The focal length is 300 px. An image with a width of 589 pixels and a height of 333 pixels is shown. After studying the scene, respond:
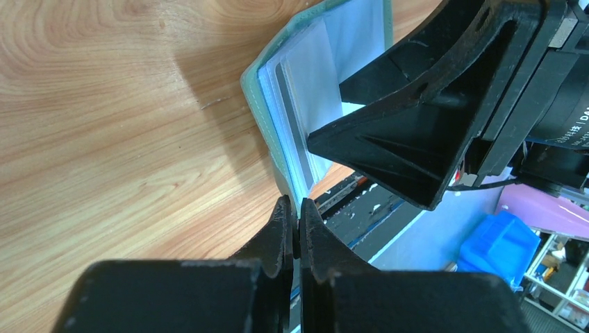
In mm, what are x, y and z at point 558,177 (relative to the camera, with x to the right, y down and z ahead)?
(305, 9, 351)

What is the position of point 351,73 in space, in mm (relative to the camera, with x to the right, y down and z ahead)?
(38, -71, 219)

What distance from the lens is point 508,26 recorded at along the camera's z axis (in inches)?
3.75

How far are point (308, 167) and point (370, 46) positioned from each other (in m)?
0.109

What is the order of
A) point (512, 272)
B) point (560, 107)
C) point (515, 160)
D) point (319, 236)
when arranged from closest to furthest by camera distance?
point (319, 236) < point (560, 107) < point (515, 160) < point (512, 272)

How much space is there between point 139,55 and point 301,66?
3.16 inches

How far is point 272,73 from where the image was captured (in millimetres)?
145

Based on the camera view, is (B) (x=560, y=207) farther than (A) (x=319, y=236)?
Yes

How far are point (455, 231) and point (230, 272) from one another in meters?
0.677

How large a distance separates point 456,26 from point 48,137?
0.691ft

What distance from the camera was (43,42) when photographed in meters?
0.117

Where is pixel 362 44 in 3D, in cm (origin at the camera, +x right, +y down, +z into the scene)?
(4.5, -9.1, 21.7)

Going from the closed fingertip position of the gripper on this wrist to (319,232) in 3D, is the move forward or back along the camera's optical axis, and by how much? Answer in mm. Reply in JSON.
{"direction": "back", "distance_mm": 50}

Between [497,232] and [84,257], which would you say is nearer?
[84,257]

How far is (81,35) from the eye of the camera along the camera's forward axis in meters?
0.123

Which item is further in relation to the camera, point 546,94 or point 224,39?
point 224,39

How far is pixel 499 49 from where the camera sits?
10.0cm

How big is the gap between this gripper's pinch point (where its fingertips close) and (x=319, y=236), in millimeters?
55

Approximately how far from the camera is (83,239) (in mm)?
155

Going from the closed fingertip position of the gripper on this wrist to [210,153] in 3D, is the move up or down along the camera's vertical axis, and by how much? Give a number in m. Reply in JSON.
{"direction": "up", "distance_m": 0.027}

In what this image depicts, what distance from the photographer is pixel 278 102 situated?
15.3 cm

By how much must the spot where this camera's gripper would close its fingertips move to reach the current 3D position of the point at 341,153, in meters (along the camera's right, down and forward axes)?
(0.025, -0.027, 0.025)

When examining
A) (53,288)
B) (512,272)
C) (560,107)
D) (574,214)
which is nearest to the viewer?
(560,107)

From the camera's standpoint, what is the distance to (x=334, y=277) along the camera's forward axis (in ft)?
0.111

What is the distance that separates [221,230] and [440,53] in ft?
0.601

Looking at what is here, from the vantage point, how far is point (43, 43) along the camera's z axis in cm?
11.7

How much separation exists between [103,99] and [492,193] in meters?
0.775
